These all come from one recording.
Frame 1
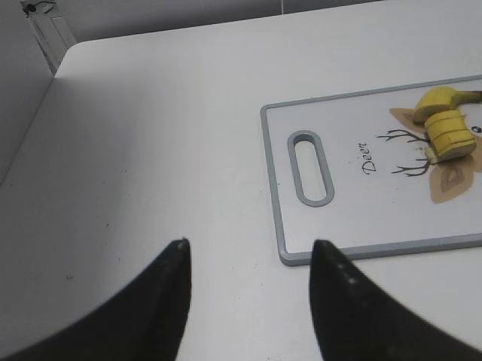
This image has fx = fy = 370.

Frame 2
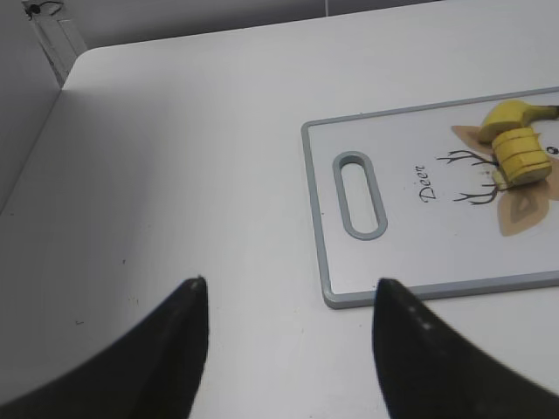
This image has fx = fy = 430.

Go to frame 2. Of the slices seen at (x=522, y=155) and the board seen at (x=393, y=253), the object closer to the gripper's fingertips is the board.
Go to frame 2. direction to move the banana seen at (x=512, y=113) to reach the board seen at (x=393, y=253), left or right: left
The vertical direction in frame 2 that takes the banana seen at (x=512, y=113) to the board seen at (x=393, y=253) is down.
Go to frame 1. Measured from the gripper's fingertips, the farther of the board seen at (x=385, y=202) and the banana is the banana.
